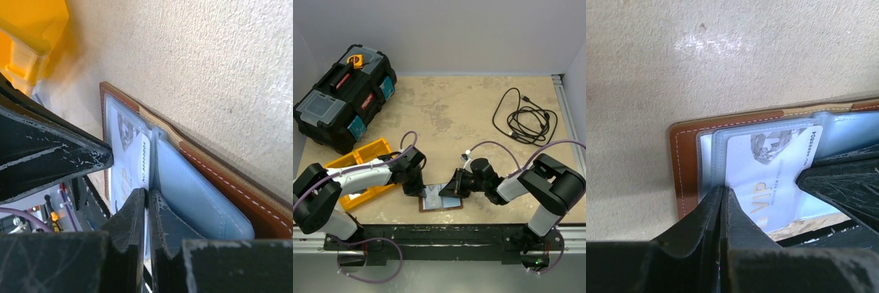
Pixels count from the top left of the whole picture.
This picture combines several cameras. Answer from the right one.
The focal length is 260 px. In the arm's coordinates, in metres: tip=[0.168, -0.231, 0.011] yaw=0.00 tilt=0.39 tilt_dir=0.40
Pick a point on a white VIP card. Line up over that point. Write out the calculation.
White VIP card: at (766, 177)
Where the gripper would land: (716, 180)
Error right in the picture ≈ 0.027 m
Error up in the picture ≈ 0.002 m
Picture right, in the arm's axes = (cos(yaw), sin(yaw)) = (cos(0.00), sin(0.00)) = (1.000, 0.000)
Picture up, in the arm's axes = (-sin(yaw), cos(yaw)) = (0.000, 1.000)
Move = error right · picture right + error up · picture up = 0.027 · (1.000, 0.000) + 0.002 · (0.000, 1.000) = (0.027, 0.002) m
Goal = tip + move = (0.168, -0.231) + (0.027, 0.002) = (0.195, -0.229) m
Length of the move = √(0.027² + 0.002²) = 0.027 m
Lined up to begin with (within 0.02 m)? 0.027 ≥ 0.02, so no
